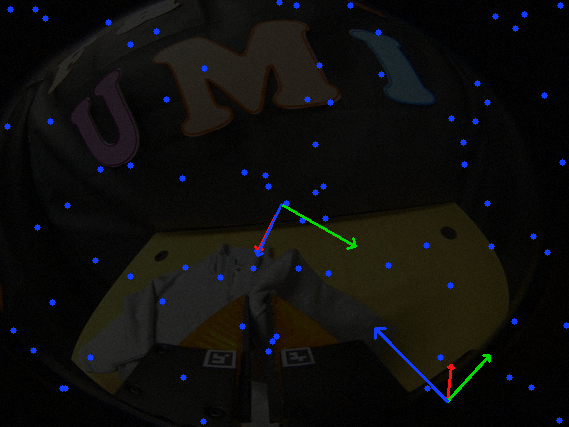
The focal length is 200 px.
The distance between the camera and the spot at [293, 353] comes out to six centimetres.
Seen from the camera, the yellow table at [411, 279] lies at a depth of thirty-three centimetres.
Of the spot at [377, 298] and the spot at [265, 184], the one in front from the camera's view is the spot at [377, 298].
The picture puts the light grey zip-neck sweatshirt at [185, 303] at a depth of thirty-five centimetres.
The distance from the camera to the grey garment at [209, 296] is thirty-seven centimetres.
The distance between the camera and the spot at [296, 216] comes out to fifty-six centimetres.
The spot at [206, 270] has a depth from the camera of forty-four centimetres.
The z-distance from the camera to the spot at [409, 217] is fifty centimetres.
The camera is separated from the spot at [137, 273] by forty-eight centimetres.
